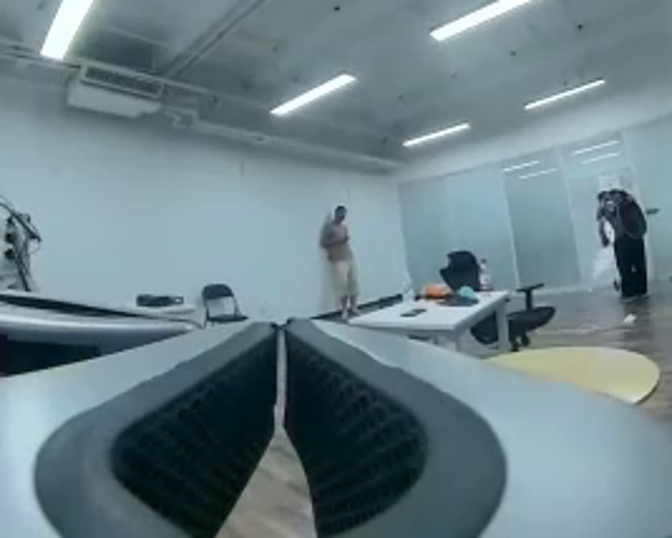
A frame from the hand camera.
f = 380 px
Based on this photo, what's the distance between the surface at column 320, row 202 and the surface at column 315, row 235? That's roughly 58 cm.
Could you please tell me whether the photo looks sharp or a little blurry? The photo looks a little blurry, with soft detail throughout.
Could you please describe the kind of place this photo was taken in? It was taken in a large indoor room that looks like an office or workspace, with glass panels along one side.
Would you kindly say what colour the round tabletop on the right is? The round tabletop is pale yellow.
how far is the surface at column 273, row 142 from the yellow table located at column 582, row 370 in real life roughly 484 cm
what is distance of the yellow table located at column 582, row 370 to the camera The camera is 111 cm from the yellow table located at column 582, row 370.
